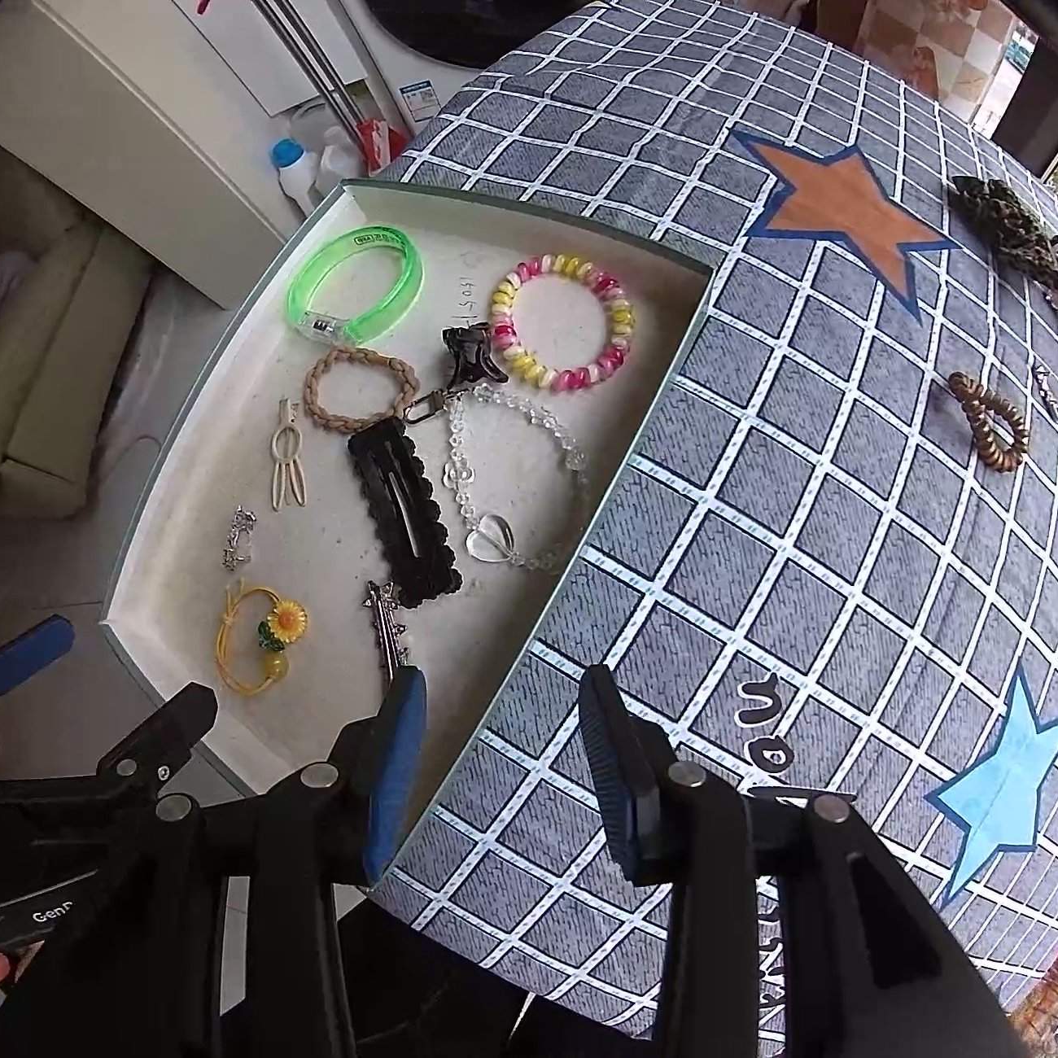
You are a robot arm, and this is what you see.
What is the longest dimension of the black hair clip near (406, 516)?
3.1 in
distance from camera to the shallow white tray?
8.7 in
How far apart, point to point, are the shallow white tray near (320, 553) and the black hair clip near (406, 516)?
1.9 in
